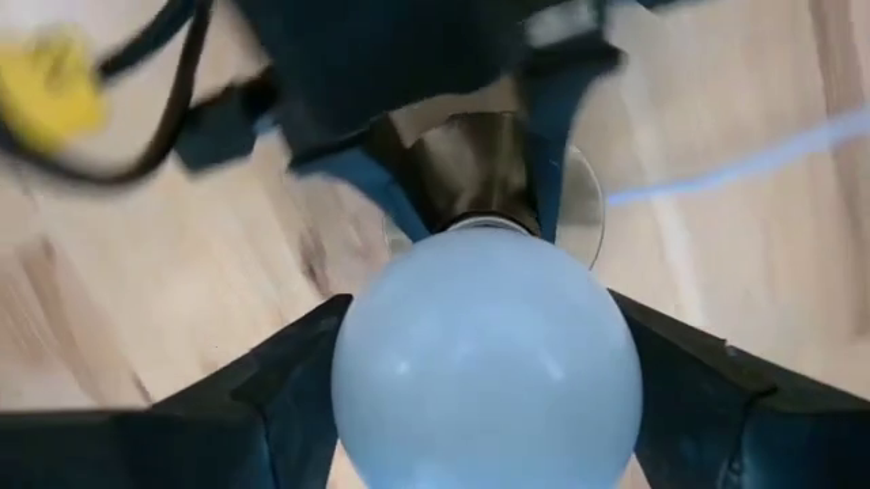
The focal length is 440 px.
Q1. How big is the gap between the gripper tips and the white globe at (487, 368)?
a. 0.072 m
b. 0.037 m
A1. b

